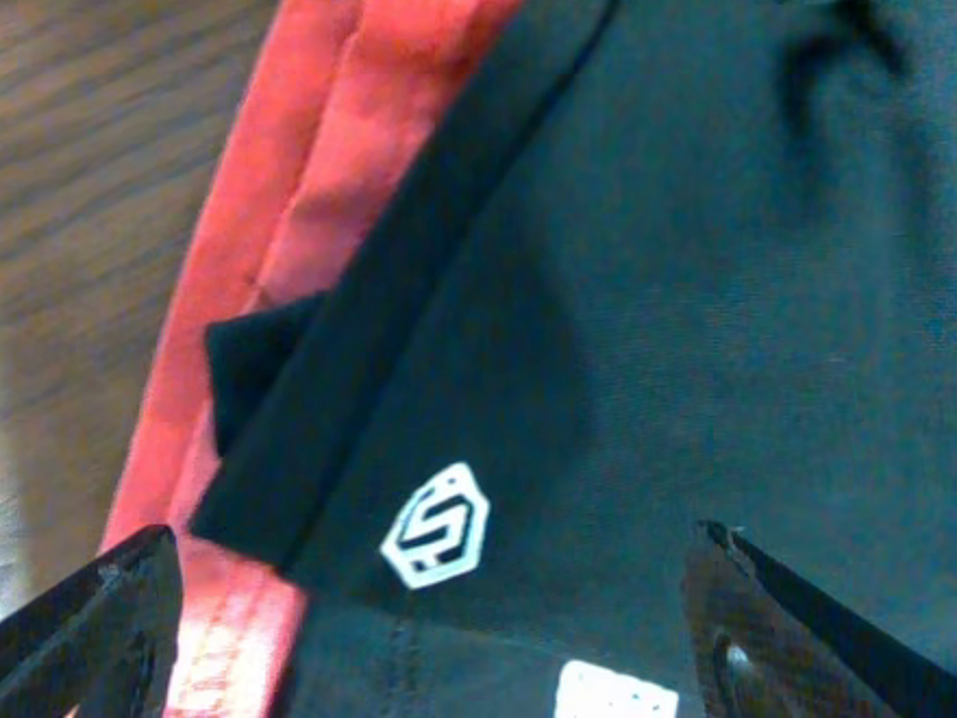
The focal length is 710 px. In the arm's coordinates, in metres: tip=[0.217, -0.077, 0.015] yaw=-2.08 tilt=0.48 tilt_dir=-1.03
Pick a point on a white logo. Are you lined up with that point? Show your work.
White logo: at (431, 545)
Spot straight below the gripper: (400, 542)
Gap right in the image ≈ 0.005 m
Gap up in the image ≈ -0.001 m
Image right, in the arm's axes = (cos(yaw), sin(yaw)) = (cos(-2.08), sin(-2.08)) = (-0.487, -0.873)
Image up, in the arm's axes = (-sin(yaw), cos(yaw)) = (0.873, -0.487)
Move = gap right · image right + gap up · image up = 0.005 · (-0.487, -0.873) + (-0.001) · (0.873, -0.487) = (-0.003, -0.004) m
Target = tip + move = (0.217, -0.077) + (-0.003, -0.004) = (0.214, -0.081) m
Length of the move = √((-0.003)² + (-0.004)²) = 0.005 m
Lined up (within 0.02 m)? 0.005 < 0.02, so yes
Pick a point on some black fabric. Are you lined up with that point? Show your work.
Black fabric: at (731, 296)
Spot straight below the gripper: (400, 542)
Gap right in the image ≈ 0.060 m
Gap up in the image ≈ 0.039 m
Image right, in the arm's axes = (cos(yaw), sin(yaw)) = (cos(-2.08), sin(-2.08)) = (-0.487, -0.873)
Image up, in the arm's axes = (-sin(yaw), cos(yaw)) = (0.873, -0.487)
Move = gap right · image right + gap up · image up = 0.060 · (-0.487, -0.873) + 0.039 · (0.873, -0.487) = (0.005, -0.071) m
Target = tip + move = (0.217, -0.077) + (0.005, -0.071) = (0.222, -0.148) m
Length of the move = √(0.005² + (-0.071)²) = 0.071 m
Lined up (within 0.02 m)? 0.071 ≥ 0.02, so no
